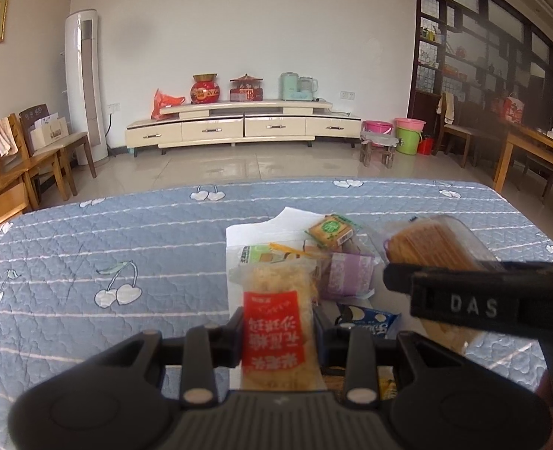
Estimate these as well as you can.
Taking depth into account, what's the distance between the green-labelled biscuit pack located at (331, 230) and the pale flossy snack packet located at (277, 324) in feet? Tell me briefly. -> About 0.8 feet apart.
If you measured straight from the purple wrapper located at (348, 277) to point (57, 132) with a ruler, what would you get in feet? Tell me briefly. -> Best guess: 7.8 feet.
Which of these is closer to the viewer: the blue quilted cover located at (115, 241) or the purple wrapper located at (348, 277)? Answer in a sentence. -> Pretty sure it's the purple wrapper.
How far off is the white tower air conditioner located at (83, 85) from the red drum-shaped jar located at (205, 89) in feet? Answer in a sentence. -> I'd say 3.9 feet.
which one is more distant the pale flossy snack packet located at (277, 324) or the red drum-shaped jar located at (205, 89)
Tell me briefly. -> Looks like the red drum-shaped jar.
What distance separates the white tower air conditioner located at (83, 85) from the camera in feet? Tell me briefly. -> 6.1 feet, roughly.
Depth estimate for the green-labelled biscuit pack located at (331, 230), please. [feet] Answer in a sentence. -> The green-labelled biscuit pack located at (331, 230) sits about 1.1 feet away.
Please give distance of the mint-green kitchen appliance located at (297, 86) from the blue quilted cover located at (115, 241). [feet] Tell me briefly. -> 8.0 feet or so.
